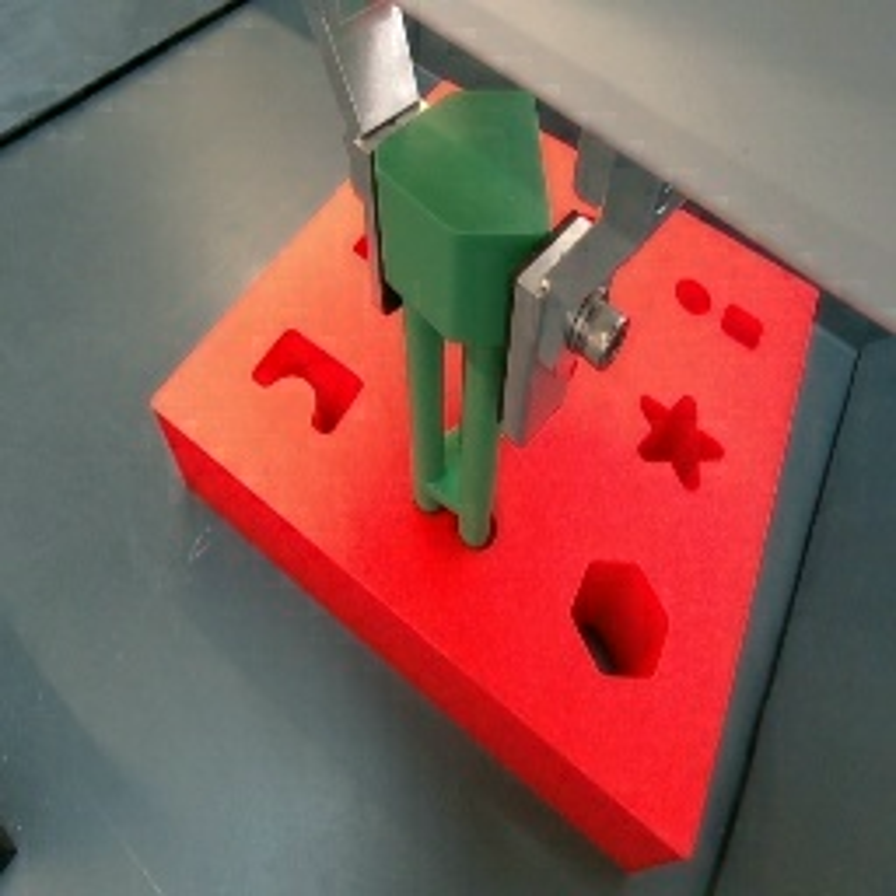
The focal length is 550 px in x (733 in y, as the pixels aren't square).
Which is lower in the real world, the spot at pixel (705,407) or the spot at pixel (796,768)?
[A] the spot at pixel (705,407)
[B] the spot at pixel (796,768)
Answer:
[B] the spot at pixel (796,768)
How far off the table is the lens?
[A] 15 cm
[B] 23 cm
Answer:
[B] 23 cm
